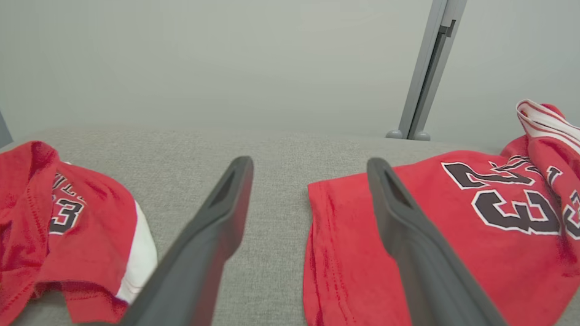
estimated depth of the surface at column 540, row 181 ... 10.6 in
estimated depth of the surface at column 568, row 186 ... 9.9 in
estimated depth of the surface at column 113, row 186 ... 11.0 in
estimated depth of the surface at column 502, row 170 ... 11.4 in
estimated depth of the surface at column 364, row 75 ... 25.6 in
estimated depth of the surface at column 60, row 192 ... 9.2 in
